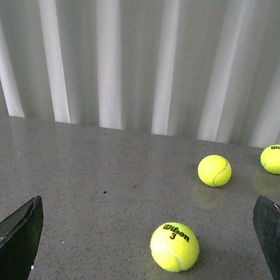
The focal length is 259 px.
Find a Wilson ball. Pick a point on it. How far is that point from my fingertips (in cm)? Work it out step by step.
Where the fingertips would meet: pixel (144, 207), depth ≈ 10.2 cm
Wilson ball: pixel (174, 246), depth ≈ 35.1 cm
Forward = object depth - fingertip depth = 35.1 - 10.2 = 24.9 cm
Right of the fingertips ≈ 6.3 cm
Down from the fingertips ≈ 10.7 cm
Distance = √(forward² + right² + down²) = √(24.9² + 6.3² + 10.7²) = 27.8 cm
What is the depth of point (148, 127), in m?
0.746
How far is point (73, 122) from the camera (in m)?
0.788
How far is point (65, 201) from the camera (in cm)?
49.3
